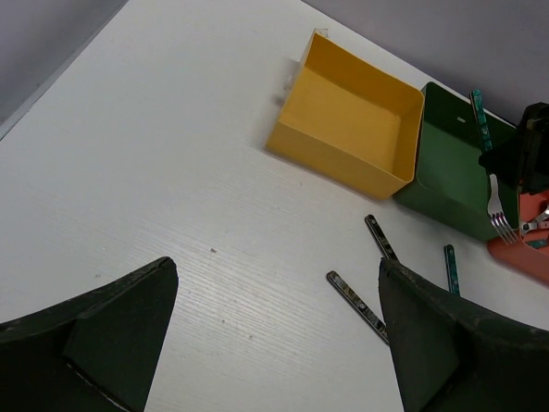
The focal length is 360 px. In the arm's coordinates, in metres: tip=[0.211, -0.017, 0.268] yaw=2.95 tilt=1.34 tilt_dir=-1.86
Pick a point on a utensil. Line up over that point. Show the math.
Utensil: pixel (498, 221)
Going straight down, the gripper lands at: (191, 341)
Offset right in the image ≈ 0.374 m
Offset up in the image ≈ 0.160 m
Image right, in the arm's axes = (cos(yaw), sin(yaw)) = (cos(2.95), sin(2.95)) = (-0.982, 0.190)
Image up, in the arm's axes = (-sin(yaw), cos(yaw)) = (-0.190, -0.982)
Move = offset right * image right + offset up * image up = 0.374 * (-0.982, 0.190) + 0.160 * (-0.190, -0.982) = (-0.398, -0.086) m
New position = tip + move = (0.211, -0.017) + (-0.398, -0.086) = (-0.187, -0.103) m
Distance to move = sqrt((-0.398)^2 + (-0.086)^2) = 0.407 m
Lined up before moving (within 0.02 m)? 0.407 >= 0.02, so no
